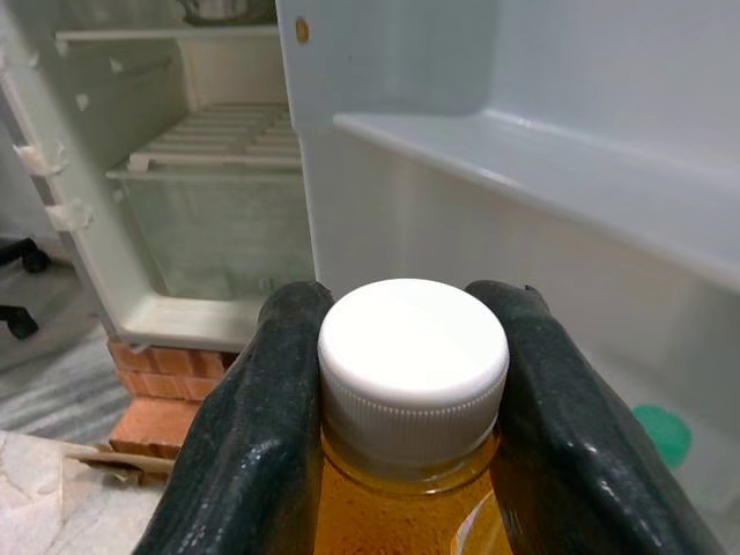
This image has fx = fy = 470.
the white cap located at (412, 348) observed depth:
67 mm
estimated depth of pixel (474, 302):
76 mm
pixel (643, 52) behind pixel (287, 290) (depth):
130 mm
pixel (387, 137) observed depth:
297 mm
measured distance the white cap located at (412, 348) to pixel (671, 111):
217 mm
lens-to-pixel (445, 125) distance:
300 mm
